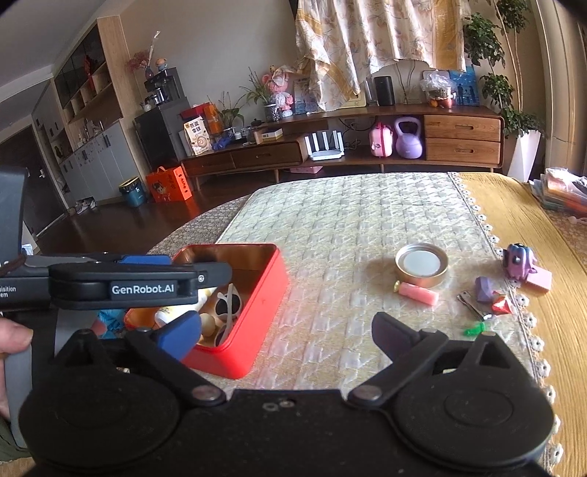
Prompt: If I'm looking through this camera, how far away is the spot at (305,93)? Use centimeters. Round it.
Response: 177

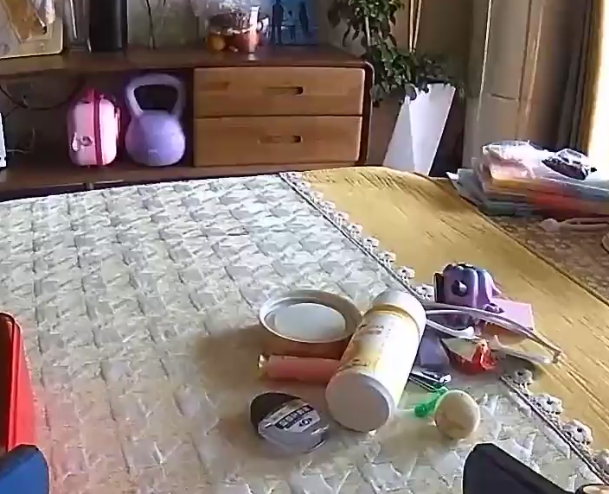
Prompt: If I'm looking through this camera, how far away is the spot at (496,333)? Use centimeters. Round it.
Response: 51

